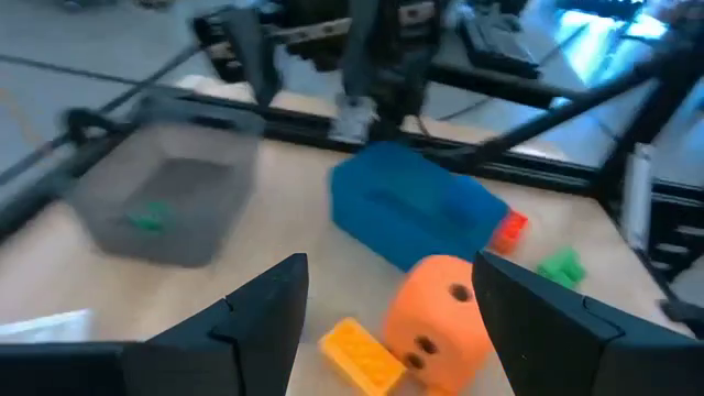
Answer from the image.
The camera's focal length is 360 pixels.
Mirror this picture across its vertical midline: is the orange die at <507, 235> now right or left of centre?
Left
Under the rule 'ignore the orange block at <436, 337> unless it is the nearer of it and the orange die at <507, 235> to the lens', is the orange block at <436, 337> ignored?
No
